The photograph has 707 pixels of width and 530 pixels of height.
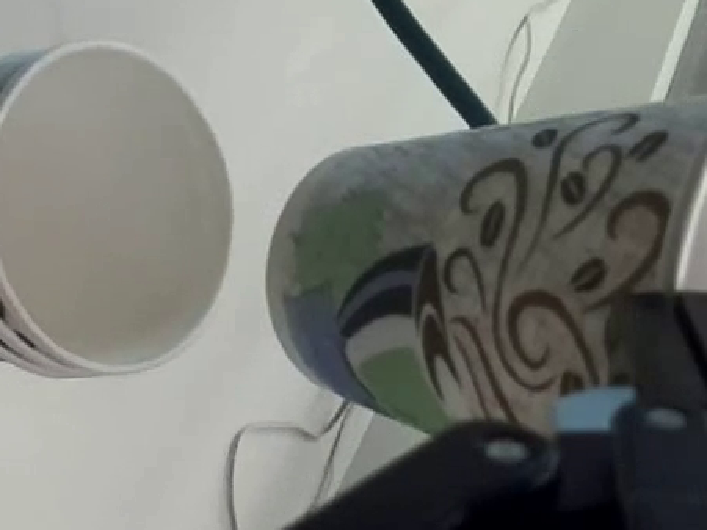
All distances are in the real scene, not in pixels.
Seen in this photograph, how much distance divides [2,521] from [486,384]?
278mm

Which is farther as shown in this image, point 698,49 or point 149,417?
point 698,49

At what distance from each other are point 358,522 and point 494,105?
2.214ft

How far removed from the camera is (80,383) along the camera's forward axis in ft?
1.51

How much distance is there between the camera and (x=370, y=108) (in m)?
0.64

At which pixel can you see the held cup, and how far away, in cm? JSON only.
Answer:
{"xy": [461, 268], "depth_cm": 20.7}

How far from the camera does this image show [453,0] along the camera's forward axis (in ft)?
2.39

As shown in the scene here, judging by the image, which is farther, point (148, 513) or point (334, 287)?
point (148, 513)

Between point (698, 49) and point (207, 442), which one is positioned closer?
point (207, 442)

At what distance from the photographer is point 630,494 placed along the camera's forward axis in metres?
0.11

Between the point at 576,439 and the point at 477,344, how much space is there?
0.07m

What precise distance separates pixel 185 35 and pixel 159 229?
20.9 centimetres

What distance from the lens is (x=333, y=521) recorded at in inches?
4.34

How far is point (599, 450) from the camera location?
0.423ft

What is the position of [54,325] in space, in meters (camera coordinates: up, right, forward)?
(-0.015, -0.074, 0.296)

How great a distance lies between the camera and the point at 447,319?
0.21m

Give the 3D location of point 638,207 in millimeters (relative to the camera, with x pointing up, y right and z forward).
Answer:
(9, 46, 180)

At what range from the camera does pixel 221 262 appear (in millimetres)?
335
